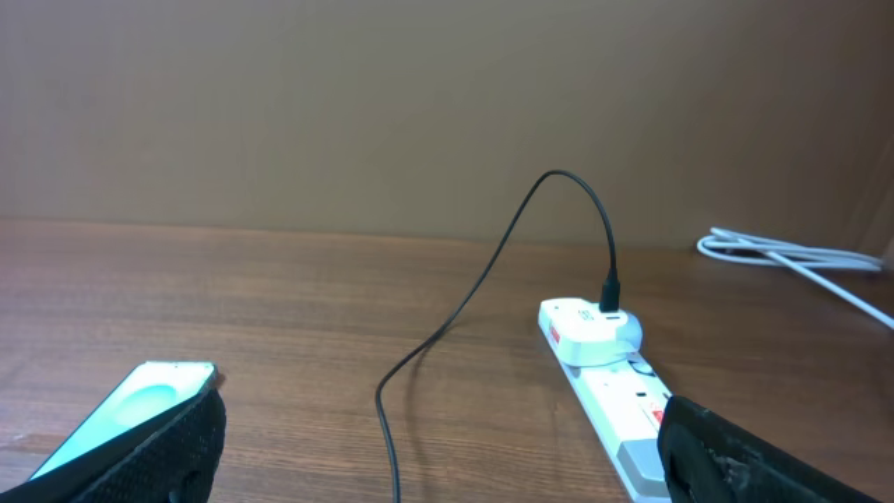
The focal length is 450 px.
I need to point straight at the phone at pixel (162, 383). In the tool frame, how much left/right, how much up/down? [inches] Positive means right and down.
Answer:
(-8.7, 6.7)
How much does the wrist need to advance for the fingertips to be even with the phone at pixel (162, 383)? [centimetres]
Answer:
20.6
